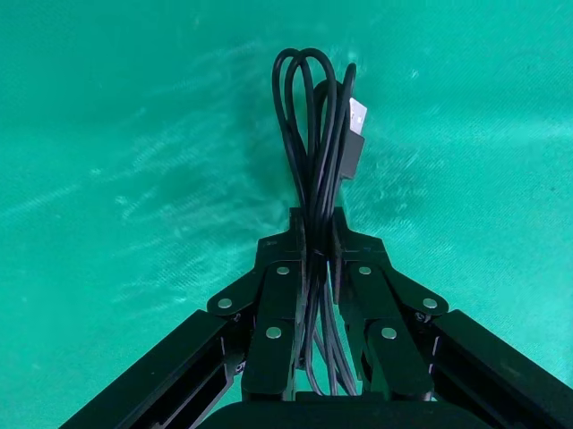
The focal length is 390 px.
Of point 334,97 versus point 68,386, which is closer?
point 334,97

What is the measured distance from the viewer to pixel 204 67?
158mm

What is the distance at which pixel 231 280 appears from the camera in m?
0.182

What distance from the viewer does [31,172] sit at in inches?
6.50

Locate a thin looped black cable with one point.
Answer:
(306, 117)

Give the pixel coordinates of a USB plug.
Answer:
(357, 126)

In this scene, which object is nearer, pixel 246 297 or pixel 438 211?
pixel 246 297

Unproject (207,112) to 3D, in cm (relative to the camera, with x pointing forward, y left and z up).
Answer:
(16.4, 3.3, 4.3)

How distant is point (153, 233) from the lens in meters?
0.175

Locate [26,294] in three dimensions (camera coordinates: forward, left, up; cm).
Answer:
(17.9, 11.9, -3.7)

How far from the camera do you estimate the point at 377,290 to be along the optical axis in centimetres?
10.2

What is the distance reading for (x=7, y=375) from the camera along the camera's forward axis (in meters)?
0.188

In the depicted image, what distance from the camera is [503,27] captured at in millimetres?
155

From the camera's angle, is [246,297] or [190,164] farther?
[190,164]

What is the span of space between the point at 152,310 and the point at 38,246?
0.057 m

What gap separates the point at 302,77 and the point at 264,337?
109mm

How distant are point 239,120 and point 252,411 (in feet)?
0.412

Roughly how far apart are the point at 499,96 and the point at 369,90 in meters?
0.056

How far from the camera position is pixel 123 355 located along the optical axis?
188 mm
